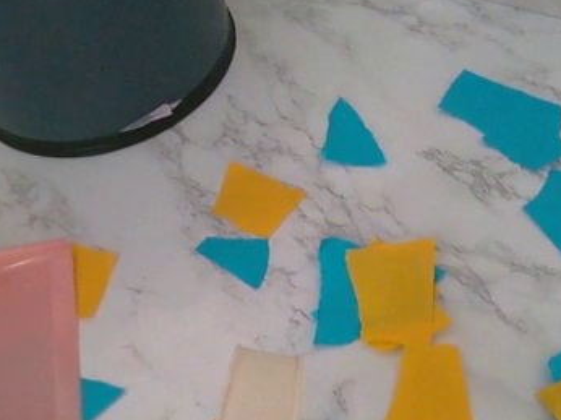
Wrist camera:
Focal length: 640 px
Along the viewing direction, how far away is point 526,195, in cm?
42.3
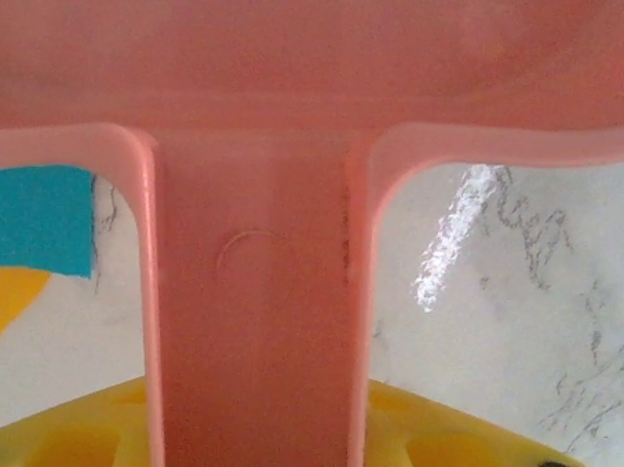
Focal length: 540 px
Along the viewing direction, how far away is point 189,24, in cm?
8.8
